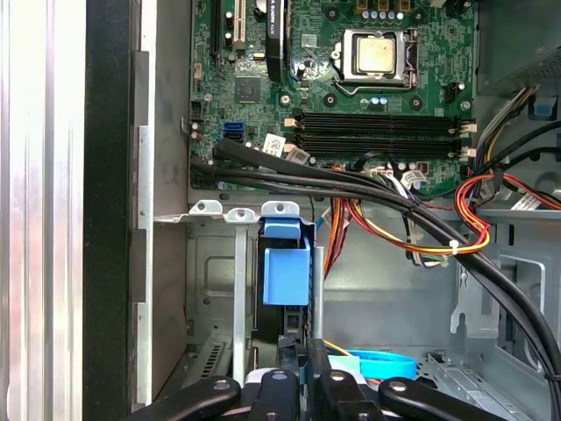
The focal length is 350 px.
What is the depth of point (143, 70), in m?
0.147
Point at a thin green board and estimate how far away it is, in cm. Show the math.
Location: (447, 37)
Edges: (202, 79), (472, 79)
Size in pixels = 472 - 202 = 270 px
True size: about 23.6 cm
Depth = focal length * true size / size in pixels = 350 * 23.6 / 270 = 30.6 cm
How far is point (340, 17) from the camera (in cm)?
30.0
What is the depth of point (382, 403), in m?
0.100
